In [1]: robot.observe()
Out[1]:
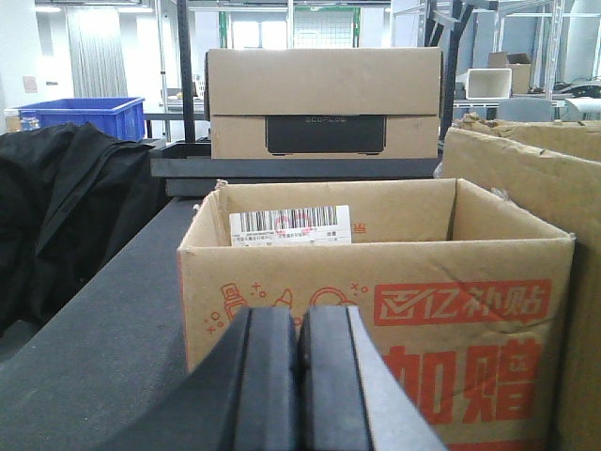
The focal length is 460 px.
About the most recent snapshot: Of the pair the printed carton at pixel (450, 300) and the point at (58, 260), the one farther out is the point at (58, 260).
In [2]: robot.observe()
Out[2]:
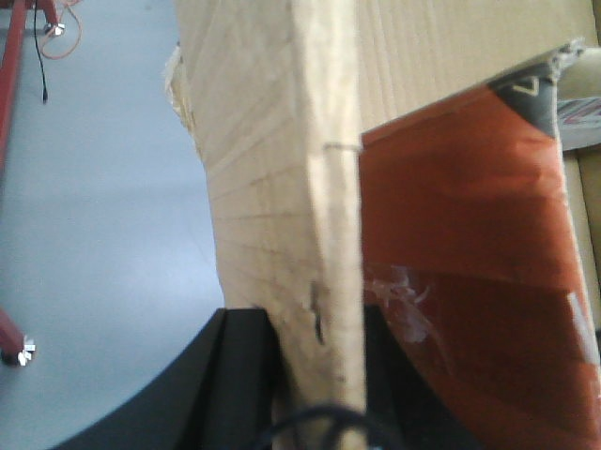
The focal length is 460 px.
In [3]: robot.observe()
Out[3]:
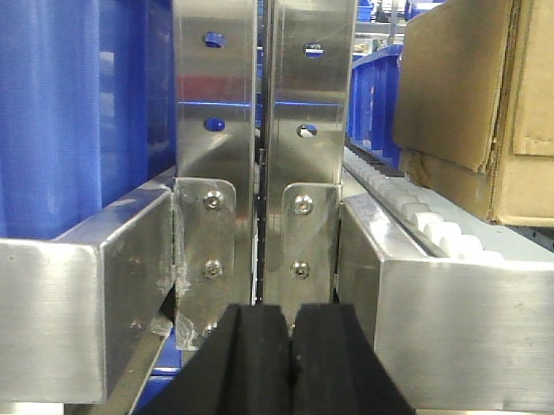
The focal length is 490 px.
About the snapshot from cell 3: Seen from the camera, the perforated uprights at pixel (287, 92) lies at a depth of 0.27 m.
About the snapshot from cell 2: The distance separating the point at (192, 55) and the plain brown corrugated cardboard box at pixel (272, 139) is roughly 0.10 m.
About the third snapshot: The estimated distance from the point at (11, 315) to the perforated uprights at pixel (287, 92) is 0.17 m.
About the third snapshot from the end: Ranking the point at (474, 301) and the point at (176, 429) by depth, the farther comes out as the point at (474, 301).
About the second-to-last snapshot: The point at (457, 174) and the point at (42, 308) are 1.13 m apart.
